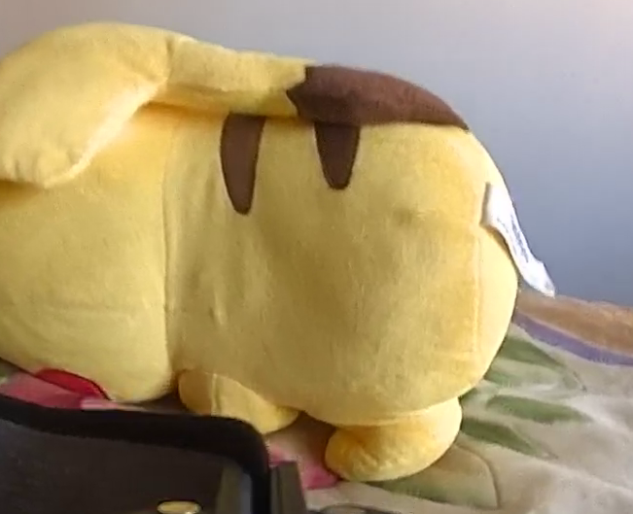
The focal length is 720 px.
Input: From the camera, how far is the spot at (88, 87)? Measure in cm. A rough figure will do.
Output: Looks like 39 centimeters.
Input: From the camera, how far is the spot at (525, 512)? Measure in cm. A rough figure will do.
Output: Looks like 36 centimeters.
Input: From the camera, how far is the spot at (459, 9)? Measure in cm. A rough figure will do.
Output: Looks like 126 centimeters.
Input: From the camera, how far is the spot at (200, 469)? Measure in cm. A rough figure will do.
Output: Looks like 14 centimeters.
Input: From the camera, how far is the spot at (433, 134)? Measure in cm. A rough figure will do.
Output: Looks like 40 centimeters.
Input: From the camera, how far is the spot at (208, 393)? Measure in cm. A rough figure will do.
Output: Looks like 40 centimeters.
